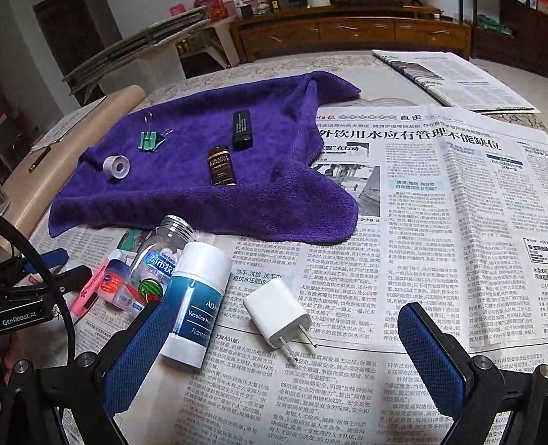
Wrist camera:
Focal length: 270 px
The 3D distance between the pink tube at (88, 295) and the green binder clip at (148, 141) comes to 23 cm.
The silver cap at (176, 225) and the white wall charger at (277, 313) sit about 10 cm from each other.
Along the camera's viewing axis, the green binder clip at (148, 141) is 34 cm out.
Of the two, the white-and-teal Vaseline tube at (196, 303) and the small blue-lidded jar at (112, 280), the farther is the small blue-lidded jar.
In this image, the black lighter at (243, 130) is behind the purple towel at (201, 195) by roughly 9 cm.
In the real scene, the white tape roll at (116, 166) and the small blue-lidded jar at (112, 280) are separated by 18 cm, point to point.
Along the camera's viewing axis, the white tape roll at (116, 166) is 30 cm out.
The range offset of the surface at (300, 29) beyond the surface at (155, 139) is 128 cm.
